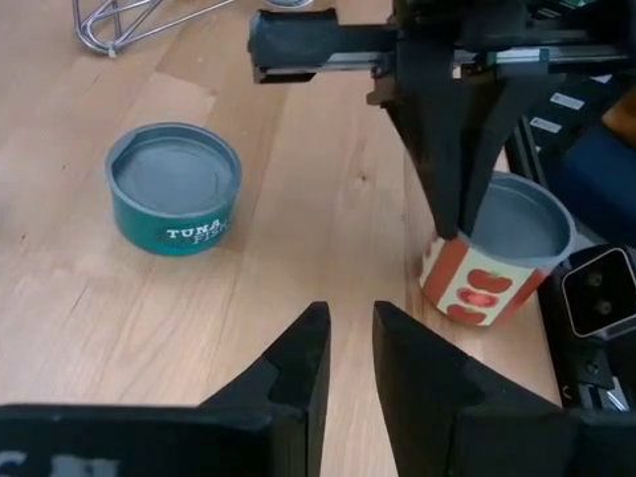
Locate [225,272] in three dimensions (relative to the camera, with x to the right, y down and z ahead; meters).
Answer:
(-0.048, 0.018, 0.222)

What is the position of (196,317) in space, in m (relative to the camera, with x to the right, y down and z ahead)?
(-0.058, 0.038, 0.204)

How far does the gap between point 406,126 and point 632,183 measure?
1039 millimetres

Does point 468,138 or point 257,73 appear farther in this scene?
point 468,138

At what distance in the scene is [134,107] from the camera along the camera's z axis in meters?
0.273

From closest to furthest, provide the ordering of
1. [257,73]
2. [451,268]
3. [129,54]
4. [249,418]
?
[249,418] < [257,73] < [451,268] < [129,54]

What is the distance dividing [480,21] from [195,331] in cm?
17.5

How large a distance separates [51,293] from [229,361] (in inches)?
3.41

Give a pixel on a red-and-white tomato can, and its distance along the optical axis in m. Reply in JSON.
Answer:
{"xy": [497, 259], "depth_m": 0.200}

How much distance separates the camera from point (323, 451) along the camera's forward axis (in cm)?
18.5

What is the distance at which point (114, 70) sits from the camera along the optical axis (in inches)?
11.37

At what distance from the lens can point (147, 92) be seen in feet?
0.937

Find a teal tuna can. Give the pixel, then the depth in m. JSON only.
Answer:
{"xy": [174, 186], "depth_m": 0.212}

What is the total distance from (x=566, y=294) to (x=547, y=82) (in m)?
0.143

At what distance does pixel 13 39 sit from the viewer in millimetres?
279

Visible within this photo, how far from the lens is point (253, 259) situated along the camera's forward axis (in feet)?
0.762

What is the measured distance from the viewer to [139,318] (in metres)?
0.195

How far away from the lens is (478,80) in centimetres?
18.2

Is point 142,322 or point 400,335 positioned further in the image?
point 142,322
